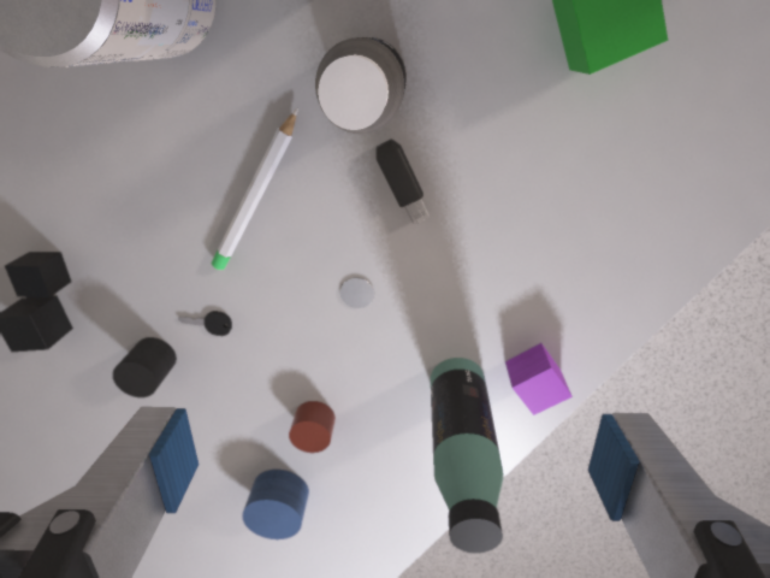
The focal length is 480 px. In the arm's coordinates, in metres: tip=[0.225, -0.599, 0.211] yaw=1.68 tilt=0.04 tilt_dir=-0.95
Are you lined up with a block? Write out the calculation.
Block: at (608, 30)
Going straight down, the gripper lands at: (407, 192)
Offset right in the image ≈ 0.099 m
Offset up in the image ≈ 0.093 m
Image right, in the arm's axes = (cos(yaw), sin(yaw)) = (cos(1.68), sin(1.68)) = (-0.109, 0.994)
Image up, in the arm's axes = (-sin(yaw), cos(yaw)) = (-0.994, -0.109)
Move = offset right * image right + offset up * image up = 0.099 * (-0.109, 0.994) + 0.093 * (-0.994, -0.109) = (-0.103, 0.088) m
Goal = tip + move = (0.225, -0.599) + (-0.103, 0.088) = (0.122, -0.511) m
Distance to move = sqrt((-0.103)^2 + 0.088^2) = 0.135 m
Lined up (within 0.02 m)? 0.135 >= 0.02, so no
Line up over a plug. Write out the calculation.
Plug: at (401, 180)
Going straight down, the gripper lands at: (407, 192)
Offset right in the image ≈ -0.004 m
Offset up in the image ≈ 0.008 m
Image right, in the arm's axes = (cos(yaw), sin(yaw)) = (cos(1.68), sin(1.68)) = (-0.109, 0.994)
Image up, in the arm's axes = (-sin(yaw), cos(yaw)) = (-0.994, -0.109)
Move = offset right * image right + offset up * image up = -0.004 * (-0.109, 0.994) + 0.008 * (-0.994, -0.109) = (-0.008, -0.005) m
Goal = tip + move = (0.225, -0.599) + (-0.008, -0.005) = (0.217, -0.604) m
Distance to move = sqrt((-0.008)^2 + (-0.005)^2) = 0.009 m
Lined up before the move (within 0.02 m)? 0.009 < 0.02, so yes
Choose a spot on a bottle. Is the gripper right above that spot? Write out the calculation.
Bottle: at (361, 84)
Going straight down, the gripper lands at: (407, 192)
Offset right in the image ≈ -0.020 m
Offset up in the image ≈ 0.072 m
Image right, in the arm's axes = (cos(yaw), sin(yaw)) = (cos(1.68), sin(1.68)) = (-0.109, 0.994)
Image up, in the arm's axes = (-sin(yaw), cos(yaw)) = (-0.994, -0.109)
Move = offset right * image right + offset up * image up = -0.020 * (-0.109, 0.994) + 0.072 * (-0.994, -0.109) = (-0.069, -0.028) m
Goal = tip + move = (0.225, -0.599) + (-0.069, -0.028) = (0.156, -0.627) m
Distance to move = sqrt((-0.069)^2 + (-0.028)^2) = 0.074 m
Lined up (within 0.02 m)? 0.074 >= 0.02, so no
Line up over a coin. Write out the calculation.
Coin: at (356, 293)
Going straight down, the gripper lands at: (407, 192)
Offset right in the image ≈ -0.036 m
Offset up in the image ≈ -0.081 m
Image right, in the arm's axes = (cos(yaw), sin(yaw)) = (cos(1.68), sin(1.68)) = (-0.109, 0.994)
Image up, in the arm's axes = (-sin(yaw), cos(yaw)) = (-0.994, -0.109)
Move = offset right * image right + offset up * image up = -0.036 * (-0.109, 0.994) + (-0.081) * (-0.994, -0.109) = (0.084, -0.027) m
Goal = tip + move = (0.225, -0.599) + (0.084, -0.027) = (0.309, -0.626) m
Distance to move = sqrt(0.084^2 + (-0.027)^2) = 0.088 m
Lined up before the move (within 0.02 m)? 0.088 >= 0.02, so no
